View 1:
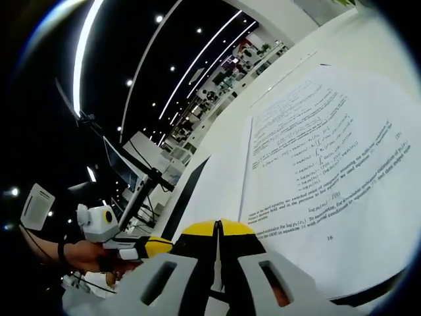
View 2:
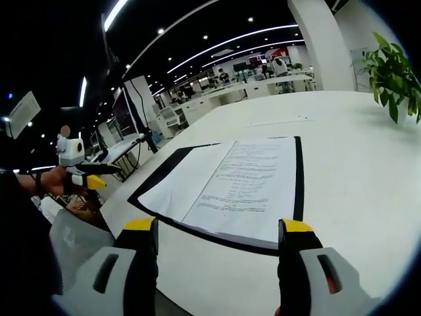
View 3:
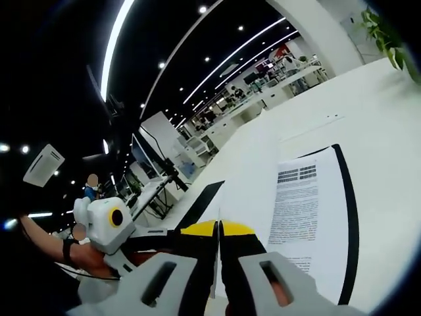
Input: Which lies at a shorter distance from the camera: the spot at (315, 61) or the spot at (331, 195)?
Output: The spot at (331, 195).
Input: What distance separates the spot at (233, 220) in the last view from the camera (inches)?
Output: Approx. 11.0 inches.
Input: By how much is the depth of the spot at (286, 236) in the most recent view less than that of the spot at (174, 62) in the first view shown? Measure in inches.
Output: 132.4 inches.
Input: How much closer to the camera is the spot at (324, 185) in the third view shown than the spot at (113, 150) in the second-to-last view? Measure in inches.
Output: 18.4 inches.
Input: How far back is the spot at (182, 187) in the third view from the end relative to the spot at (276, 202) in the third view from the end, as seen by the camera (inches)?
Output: Approx. 14.5 inches.
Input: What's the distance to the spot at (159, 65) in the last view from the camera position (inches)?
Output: Approx. 99.2 inches.
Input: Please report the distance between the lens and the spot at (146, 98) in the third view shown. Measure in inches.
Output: Approx. 138.2 inches.
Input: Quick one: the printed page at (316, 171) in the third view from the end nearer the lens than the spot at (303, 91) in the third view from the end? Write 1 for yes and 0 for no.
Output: 1
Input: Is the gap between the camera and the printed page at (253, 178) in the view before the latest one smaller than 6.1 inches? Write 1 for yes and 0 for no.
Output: 0
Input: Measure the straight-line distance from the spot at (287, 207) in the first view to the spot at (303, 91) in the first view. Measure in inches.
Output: Approx. 7.0 inches.
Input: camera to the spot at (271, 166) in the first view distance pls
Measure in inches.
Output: Approx. 5.2 inches.
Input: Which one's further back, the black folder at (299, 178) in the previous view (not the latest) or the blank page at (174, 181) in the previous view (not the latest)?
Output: The blank page.
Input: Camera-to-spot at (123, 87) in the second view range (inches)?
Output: Approx. 18.0 inches.
